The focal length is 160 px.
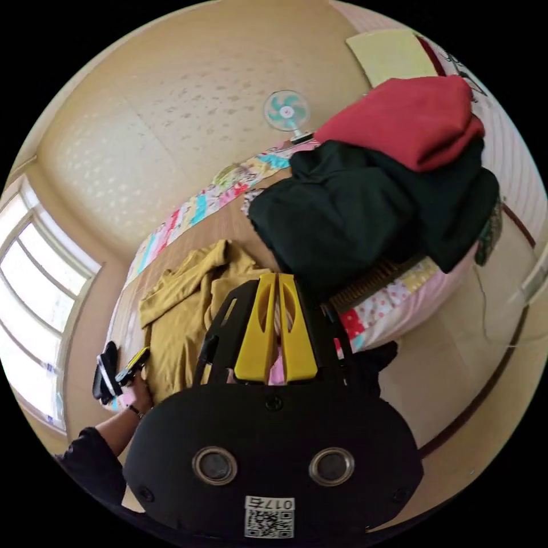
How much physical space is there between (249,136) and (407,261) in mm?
2000

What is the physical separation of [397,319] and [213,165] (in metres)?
2.13

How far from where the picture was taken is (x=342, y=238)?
274 mm

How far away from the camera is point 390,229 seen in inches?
8.37

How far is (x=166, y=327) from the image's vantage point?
0.54 m

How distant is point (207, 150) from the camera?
138.4 centimetres

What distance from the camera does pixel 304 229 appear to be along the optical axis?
30.7cm

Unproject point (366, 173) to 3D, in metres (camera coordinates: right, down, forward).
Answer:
(0.168, -0.189, 0.221)

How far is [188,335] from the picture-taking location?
1.559 feet

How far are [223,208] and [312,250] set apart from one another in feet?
3.09

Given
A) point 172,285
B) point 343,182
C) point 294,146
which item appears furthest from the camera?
point 294,146

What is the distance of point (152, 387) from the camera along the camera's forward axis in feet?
1.36

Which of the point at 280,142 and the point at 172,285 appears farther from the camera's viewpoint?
the point at 280,142

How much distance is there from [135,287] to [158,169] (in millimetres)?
1397

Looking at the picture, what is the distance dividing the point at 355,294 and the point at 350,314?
0.05 metres

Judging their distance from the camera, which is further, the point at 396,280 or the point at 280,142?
the point at 280,142

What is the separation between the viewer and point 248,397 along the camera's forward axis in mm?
46

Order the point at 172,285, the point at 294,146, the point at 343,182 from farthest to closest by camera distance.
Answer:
the point at 294,146 > the point at 172,285 > the point at 343,182

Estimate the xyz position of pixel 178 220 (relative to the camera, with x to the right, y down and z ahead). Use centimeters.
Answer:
(-99.7, -60.9, 144.9)

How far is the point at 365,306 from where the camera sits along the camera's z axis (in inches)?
13.03

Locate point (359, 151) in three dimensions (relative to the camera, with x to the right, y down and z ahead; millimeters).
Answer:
(176, -258, 234)

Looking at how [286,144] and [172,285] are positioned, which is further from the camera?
[286,144]

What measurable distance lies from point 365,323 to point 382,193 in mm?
266
